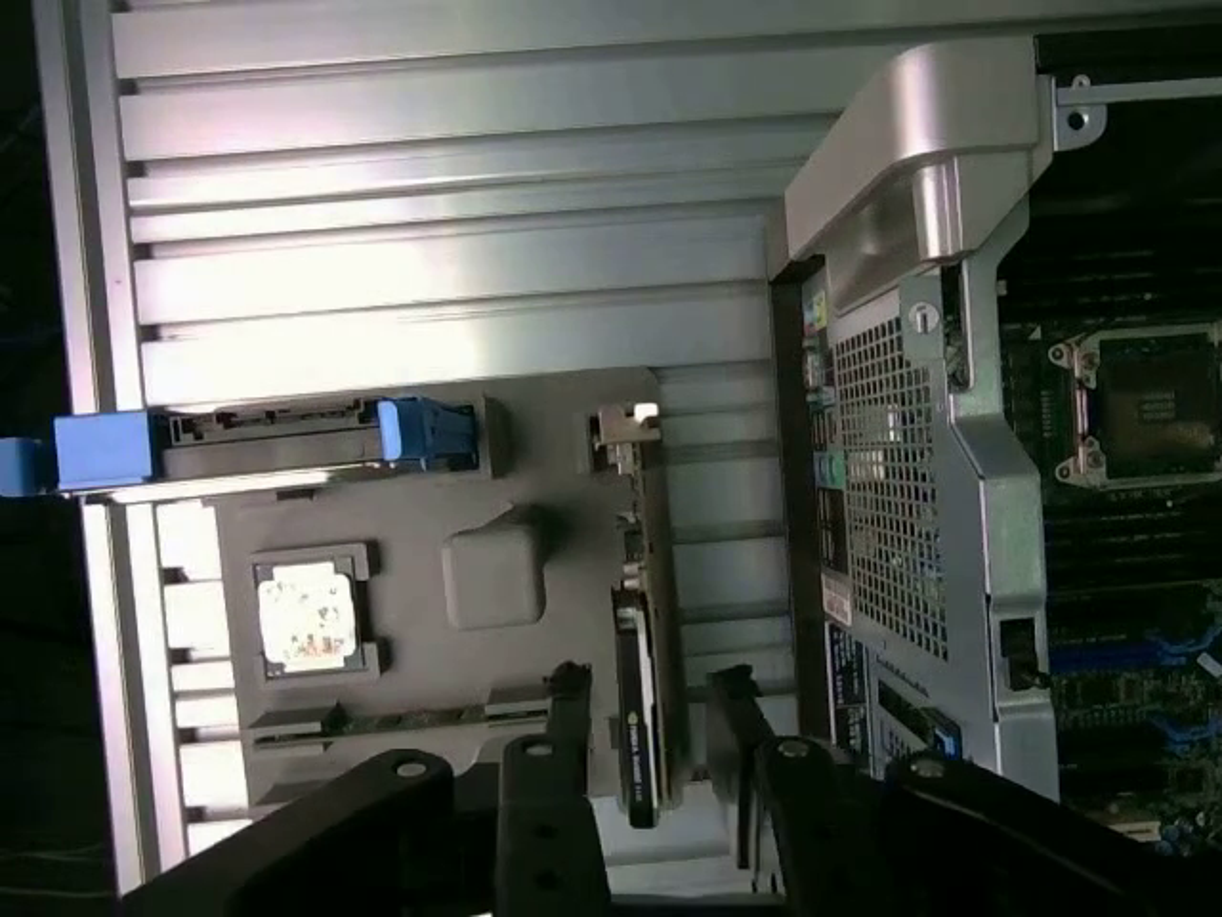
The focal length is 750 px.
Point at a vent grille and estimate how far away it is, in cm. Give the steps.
Position in the image: (884, 390)
Edge pixels: (880, 326), (901, 637)
Apparent size = √((901 − 880)² + (637 − 326)²) = 312 px
Real size ≈ 11.1 cm
Depth = focal length × real size ÷ apparent size = 750 × 11.1 ÷ 312 = 26.7 cm
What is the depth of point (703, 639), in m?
0.377
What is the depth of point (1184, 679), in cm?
36.0
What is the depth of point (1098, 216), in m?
0.350
